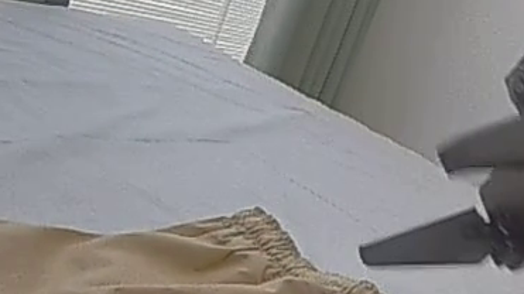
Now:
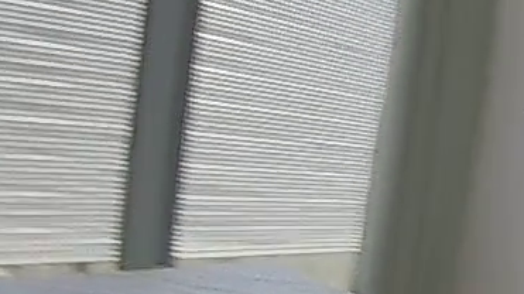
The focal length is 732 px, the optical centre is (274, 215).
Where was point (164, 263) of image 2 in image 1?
[58, 6]
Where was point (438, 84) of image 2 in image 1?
out of view
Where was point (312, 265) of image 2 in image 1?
[206, 42]
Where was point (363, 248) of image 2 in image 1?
[265, 34]
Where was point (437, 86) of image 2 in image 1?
out of view
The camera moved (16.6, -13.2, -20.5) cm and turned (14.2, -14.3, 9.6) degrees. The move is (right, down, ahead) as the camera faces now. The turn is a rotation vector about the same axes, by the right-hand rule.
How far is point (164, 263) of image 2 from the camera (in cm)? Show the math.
In image 1: (58, 6)
Lens distortion: too large to triangulate
Estimated depth ≈ 181.8 cm
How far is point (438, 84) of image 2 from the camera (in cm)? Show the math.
In image 1: out of view, so can't triangulate
Estimated depth ≈ 223.4 cm
